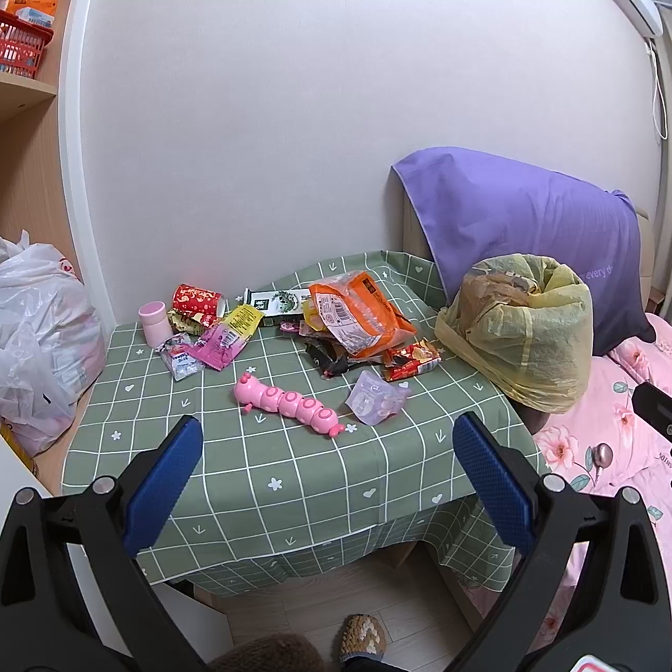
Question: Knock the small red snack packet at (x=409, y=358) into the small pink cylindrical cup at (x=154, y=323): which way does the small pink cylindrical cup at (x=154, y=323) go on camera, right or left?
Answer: left

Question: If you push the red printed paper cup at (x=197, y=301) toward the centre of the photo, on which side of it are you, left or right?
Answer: left

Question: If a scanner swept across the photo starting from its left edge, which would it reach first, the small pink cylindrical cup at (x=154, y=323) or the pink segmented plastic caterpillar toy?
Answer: the small pink cylindrical cup

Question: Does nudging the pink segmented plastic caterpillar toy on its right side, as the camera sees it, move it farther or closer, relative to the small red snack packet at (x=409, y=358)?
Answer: farther

